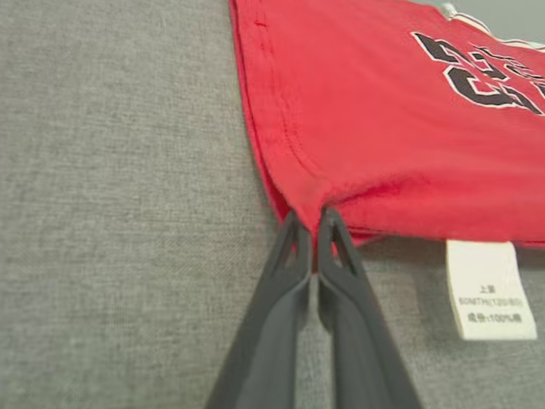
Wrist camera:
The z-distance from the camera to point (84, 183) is 0.118 m.
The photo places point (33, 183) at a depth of 0.113 m.
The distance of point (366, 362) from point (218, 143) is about 0.100 m.
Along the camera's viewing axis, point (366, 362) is 0.063 m out.
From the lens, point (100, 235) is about 0.110 m away.
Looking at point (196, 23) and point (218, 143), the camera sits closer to point (218, 143).
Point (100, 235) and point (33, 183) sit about 0.026 m from each other.
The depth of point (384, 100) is 0.192 m.
